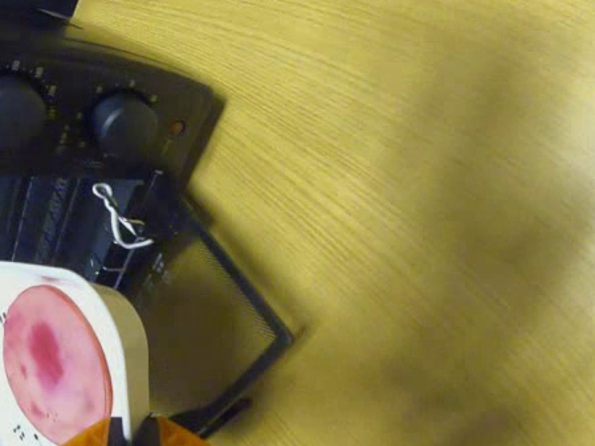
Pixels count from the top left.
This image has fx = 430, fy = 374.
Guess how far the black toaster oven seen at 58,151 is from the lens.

19.7 cm

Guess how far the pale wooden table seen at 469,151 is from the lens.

19.3 cm

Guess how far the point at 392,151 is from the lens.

21.5 cm

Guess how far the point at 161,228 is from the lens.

25.9 cm

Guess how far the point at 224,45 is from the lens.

27.5 cm

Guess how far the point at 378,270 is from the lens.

22.2 cm

